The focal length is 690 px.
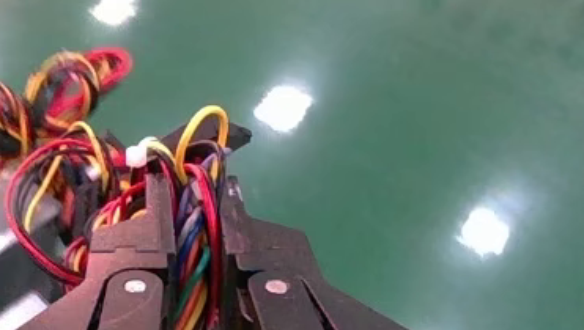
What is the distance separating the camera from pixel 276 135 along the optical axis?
6.665 ft

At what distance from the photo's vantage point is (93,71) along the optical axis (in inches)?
16.35

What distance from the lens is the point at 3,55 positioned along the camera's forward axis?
2.059 metres

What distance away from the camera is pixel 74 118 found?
1.289 feet

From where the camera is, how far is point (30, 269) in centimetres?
37.1
